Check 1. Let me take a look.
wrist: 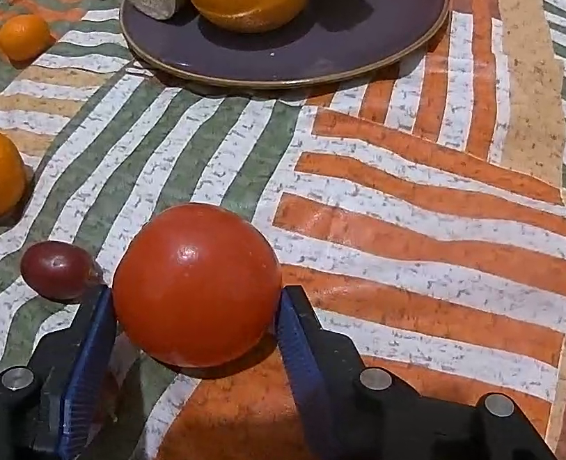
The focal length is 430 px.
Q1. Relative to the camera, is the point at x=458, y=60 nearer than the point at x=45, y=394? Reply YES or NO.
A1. NO.

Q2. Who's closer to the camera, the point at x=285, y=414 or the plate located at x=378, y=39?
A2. The point at x=285, y=414.

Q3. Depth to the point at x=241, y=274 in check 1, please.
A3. 10.3 centimeters.

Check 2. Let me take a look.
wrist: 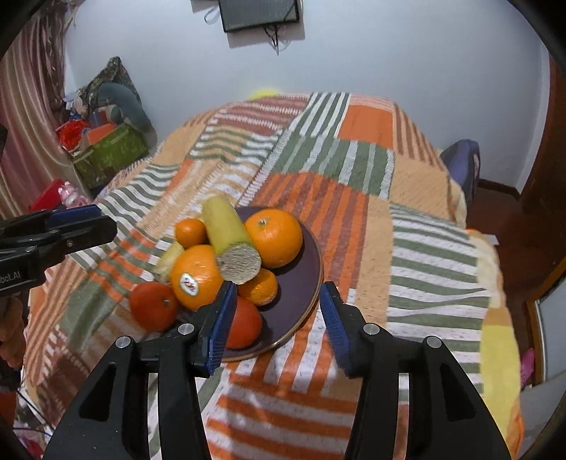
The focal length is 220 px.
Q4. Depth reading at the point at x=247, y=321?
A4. 15.9 centimeters.

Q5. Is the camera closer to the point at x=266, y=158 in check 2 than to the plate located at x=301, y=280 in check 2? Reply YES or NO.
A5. NO.

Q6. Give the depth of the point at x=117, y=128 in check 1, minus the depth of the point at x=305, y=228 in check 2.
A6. -6.2 centimeters.

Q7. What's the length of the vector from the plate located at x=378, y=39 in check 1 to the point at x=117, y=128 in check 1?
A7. 13.3 centimeters.

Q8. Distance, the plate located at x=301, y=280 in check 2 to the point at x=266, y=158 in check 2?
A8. 24.4 centimeters.

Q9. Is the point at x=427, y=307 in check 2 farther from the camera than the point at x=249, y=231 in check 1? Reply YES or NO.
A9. YES.

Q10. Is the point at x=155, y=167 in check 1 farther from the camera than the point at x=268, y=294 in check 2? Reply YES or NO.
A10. NO.

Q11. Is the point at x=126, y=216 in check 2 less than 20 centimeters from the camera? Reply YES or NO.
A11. NO.

